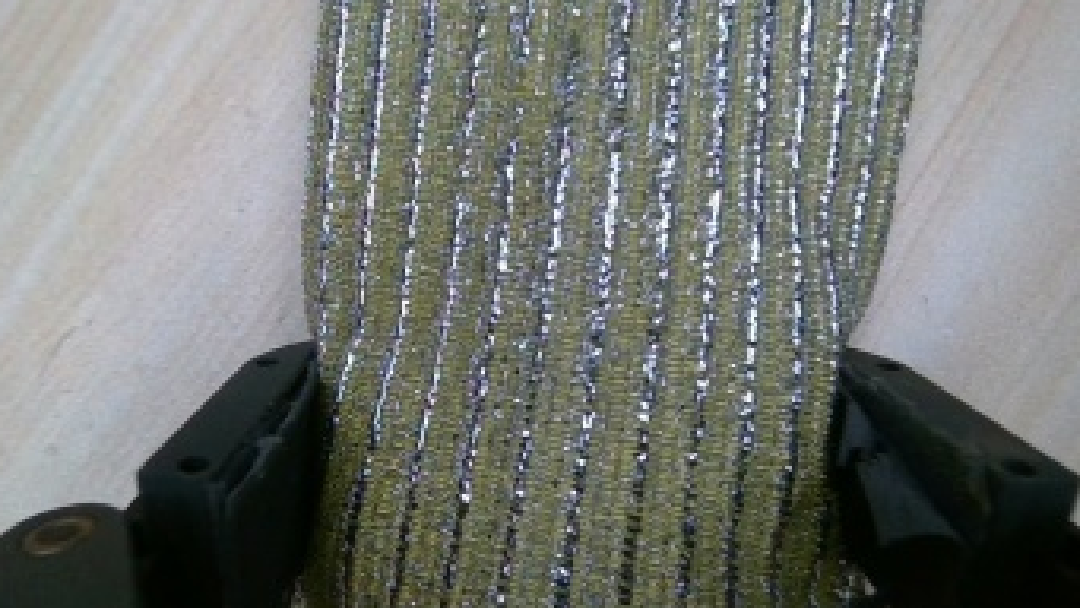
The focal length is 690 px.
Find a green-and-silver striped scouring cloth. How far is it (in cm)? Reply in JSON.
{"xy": [609, 137], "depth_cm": 8.3}
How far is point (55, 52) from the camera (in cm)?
11.4
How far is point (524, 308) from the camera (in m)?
0.082
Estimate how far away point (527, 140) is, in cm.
8.4
